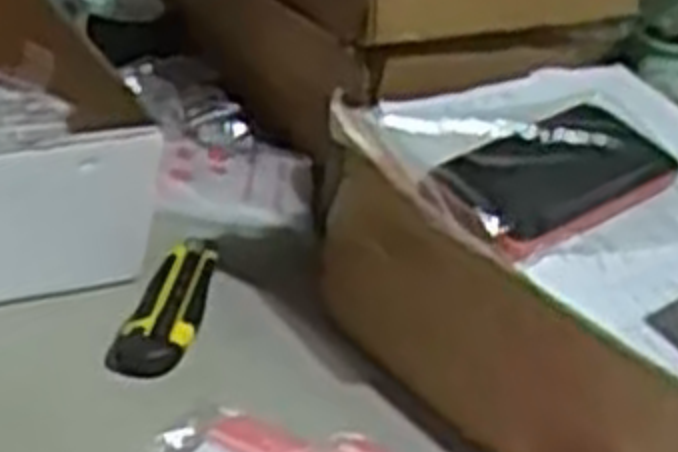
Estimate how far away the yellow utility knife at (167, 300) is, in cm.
84.7
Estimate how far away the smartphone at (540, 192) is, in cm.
81.6
